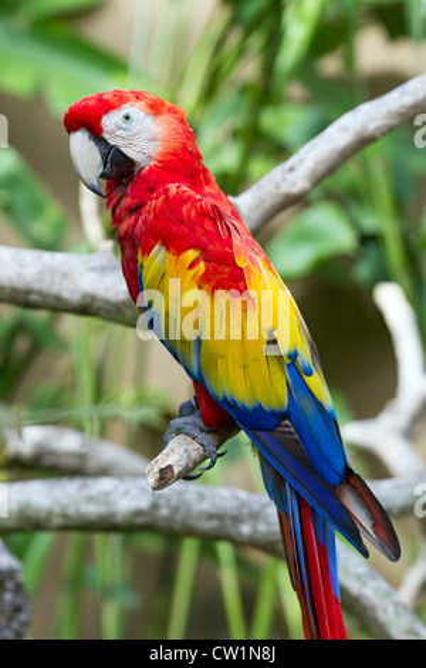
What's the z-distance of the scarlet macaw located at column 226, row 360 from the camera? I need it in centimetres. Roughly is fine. 121 centimetres
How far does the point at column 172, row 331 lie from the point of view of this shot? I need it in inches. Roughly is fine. 49 inches
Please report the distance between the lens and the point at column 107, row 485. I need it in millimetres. 1682 millimetres
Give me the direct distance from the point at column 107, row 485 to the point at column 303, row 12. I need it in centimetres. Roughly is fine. 76 centimetres
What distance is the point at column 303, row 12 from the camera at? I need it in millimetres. 1723 millimetres
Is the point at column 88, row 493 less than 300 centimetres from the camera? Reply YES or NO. YES
